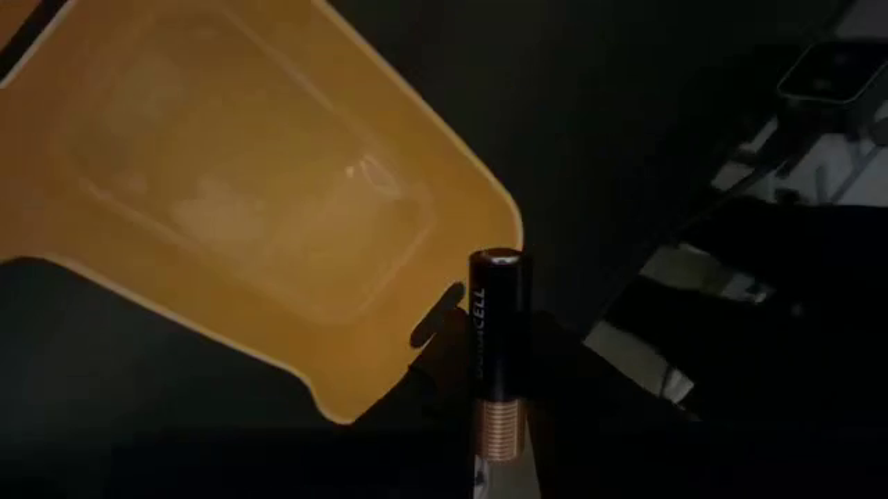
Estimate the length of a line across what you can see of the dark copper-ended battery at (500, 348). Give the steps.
Real size ≈ 4.0 cm
Opposite edges: (500, 248), (500, 460)
Size in pixels = 460 - 248 = 212 px
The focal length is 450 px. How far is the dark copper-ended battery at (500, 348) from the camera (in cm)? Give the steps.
Distance from the camera = focal length * real size / size in pixels = 450 * 4.0 / 212 = 8.5 cm
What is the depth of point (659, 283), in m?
0.32
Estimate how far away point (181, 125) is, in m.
0.16
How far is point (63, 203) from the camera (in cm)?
14.0
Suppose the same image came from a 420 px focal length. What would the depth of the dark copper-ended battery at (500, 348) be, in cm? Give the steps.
Distance from the camera = focal length * real size / size in pixels = 420 * 4.0 / 212 = 7.9 cm
